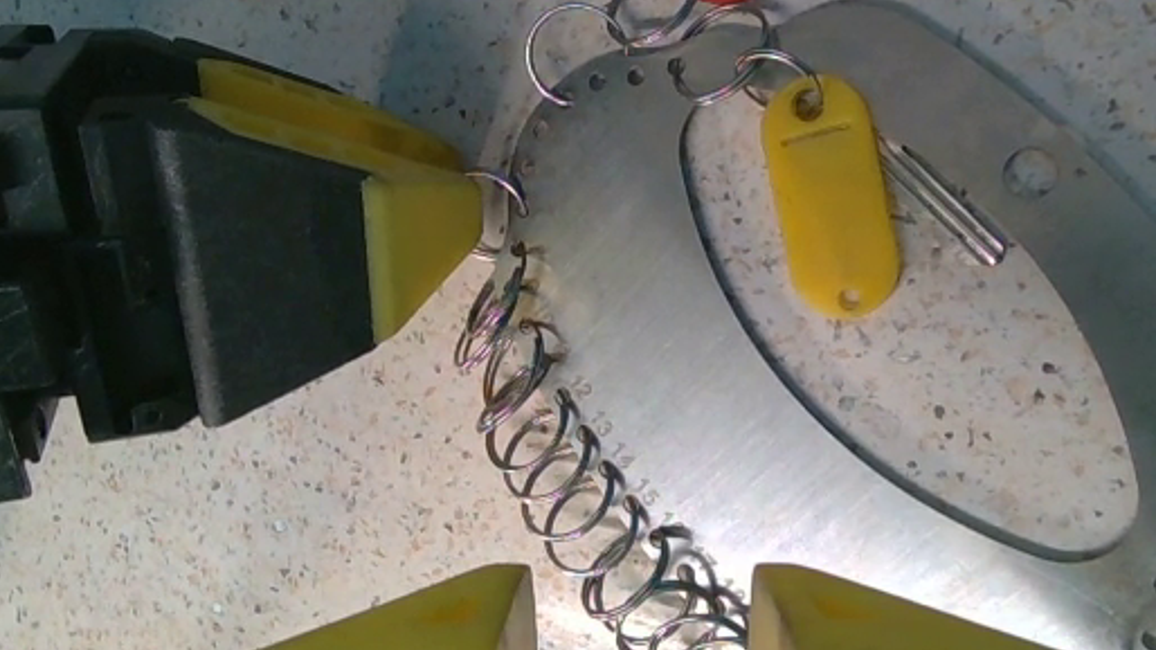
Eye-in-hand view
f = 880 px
(1) Because of the yellow-headed key at pixel (817, 131), which side of the frame is the safe lane, left or right?
Solution: left
(2) If the image were rotated a full 360 degrees, which side would the yellow-headed key at pixel (817, 131) be on, right or left?
Solution: right
